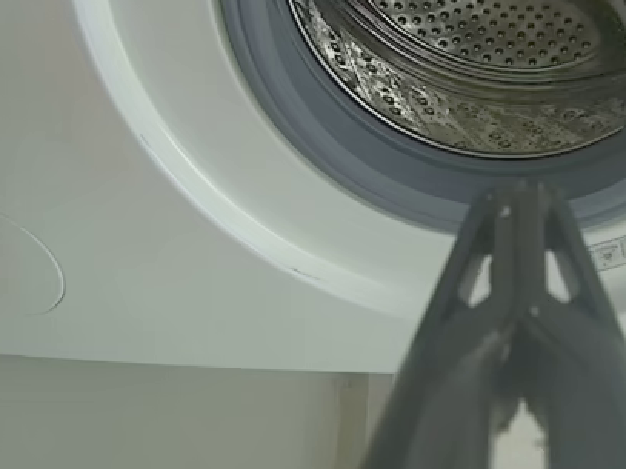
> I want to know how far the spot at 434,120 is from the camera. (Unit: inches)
23in
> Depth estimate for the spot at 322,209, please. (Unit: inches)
23in
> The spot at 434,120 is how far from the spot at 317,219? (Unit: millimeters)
114mm
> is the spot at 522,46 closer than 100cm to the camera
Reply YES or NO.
YES
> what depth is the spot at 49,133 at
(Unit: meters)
0.57m
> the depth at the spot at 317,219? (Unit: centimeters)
58cm
